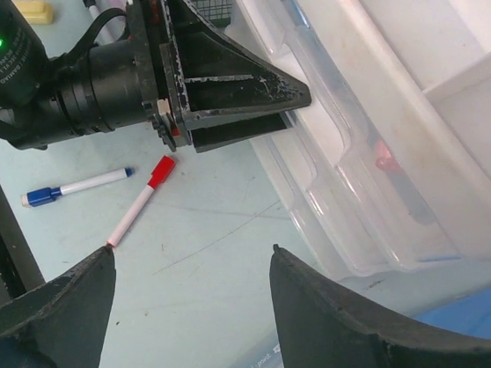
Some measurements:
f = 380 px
1. Which way should the wrist shift in the image, left or right, to go from hovering above the blue-capped marker at (40, 197) to hovering above the red-capped marker at (163, 169)?
A) right
B) left
A)
2. Which way do you tap the red-capped marker at (163, 169), right or left in this view, to close the gap between it and the blue-capped marker at (40, 197)?
A) right
B) left
B)
